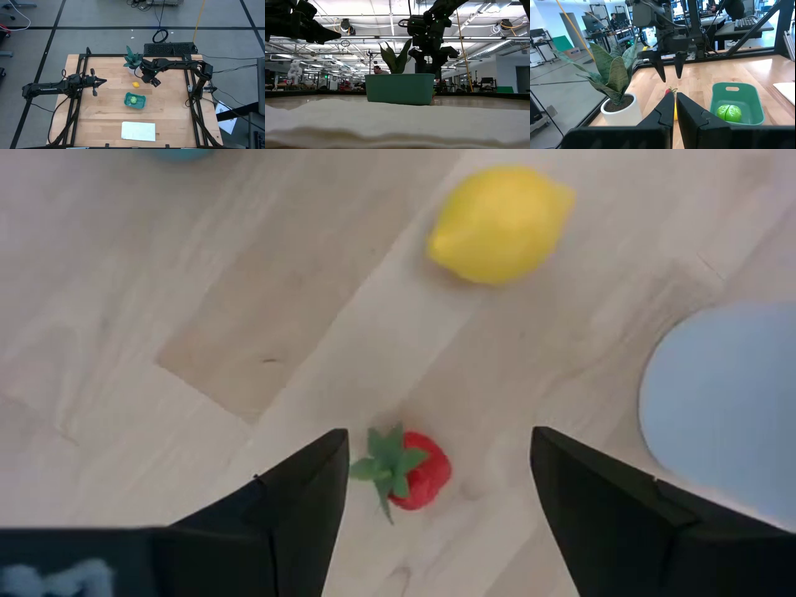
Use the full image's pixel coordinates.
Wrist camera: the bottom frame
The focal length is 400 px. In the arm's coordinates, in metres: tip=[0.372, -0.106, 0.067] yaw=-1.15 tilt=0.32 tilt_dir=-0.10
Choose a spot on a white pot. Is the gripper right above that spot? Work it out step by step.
White pot: pixel (729, 409)
Where the gripper would land: (400, 400)
Error right in the image ~ 0.129 m
Error up in the image ~ 0.000 m
Image right, in the arm's axes = (cos(yaw), sin(yaw)) = (cos(-1.15), sin(-1.15)) = (0.408, -0.913)
Image up, in the arm's axes = (-sin(yaw), cos(yaw)) = (0.913, 0.408)
Move = error right * image right + error up * image up = 0.129 * (0.408, -0.913) + 0.000 * (0.913, 0.408) = (0.053, -0.118) m
New position = tip + move = (0.372, -0.106) + (0.053, -0.118) = (0.425, -0.224) m
Distance to move = sqrt(0.053**2 + (-0.118)**2) = 0.129 m
Lined up (within 0.02 m)? 0.129 >= 0.02, so no
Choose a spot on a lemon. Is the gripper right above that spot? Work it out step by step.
Lemon: pixel (500, 224)
Where the gripper would land: (400, 400)
Error right in the image ~ 0.030 m
Error up in the image ~ 0.069 m
Image right, in the arm's axes = (cos(yaw), sin(yaw)) = (cos(-1.15), sin(-1.15)) = (0.408, -0.913)
Image up, in the arm's axes = (-sin(yaw), cos(yaw)) = (0.913, 0.408)
Move = error right * image right + error up * image up = 0.030 * (0.408, -0.913) + 0.069 * (0.913, 0.408) = (0.075, 0.001) m
New position = tip + move = (0.372, -0.106) + (0.075, 0.001) = (0.447, -0.105) m
Distance to move = sqrt(0.075**2 + 0.001**2) = 0.075 m
Lined up (within 0.02 m)? 0.075 >= 0.02, so no
